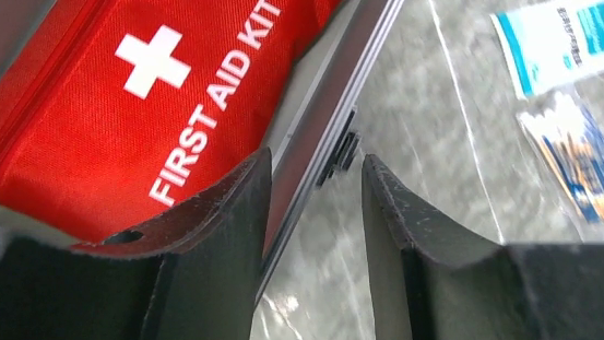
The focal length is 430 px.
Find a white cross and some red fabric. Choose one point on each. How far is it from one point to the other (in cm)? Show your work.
White cross: pixel (152, 59), depth ≈ 21.4 cm
Red fabric: pixel (79, 148), depth ≈ 20.6 cm
Difference in the image plane ≈ 5.5 cm
Depth difference = 21.4 - 20.6 = 0.8 cm
Straight-line distance = sqrt(difference in the image plane^2 + depth difference^2) = sqrt(5.5^2 + 0.8^2) = 5.6 cm
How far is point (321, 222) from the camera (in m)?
0.26
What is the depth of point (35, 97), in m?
0.21
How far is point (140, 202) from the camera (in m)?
0.21
